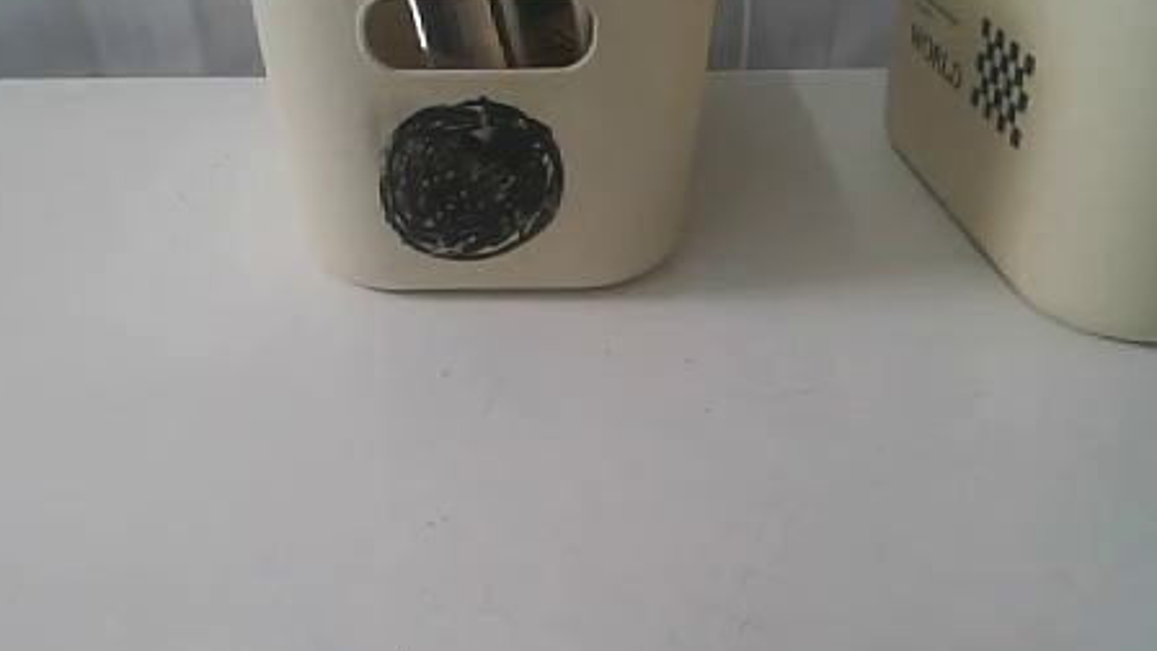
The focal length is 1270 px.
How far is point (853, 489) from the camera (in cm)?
39.9
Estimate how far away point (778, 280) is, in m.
0.507
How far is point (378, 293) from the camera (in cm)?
50.7
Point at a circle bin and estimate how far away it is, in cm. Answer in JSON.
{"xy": [476, 96], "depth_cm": 43.8}
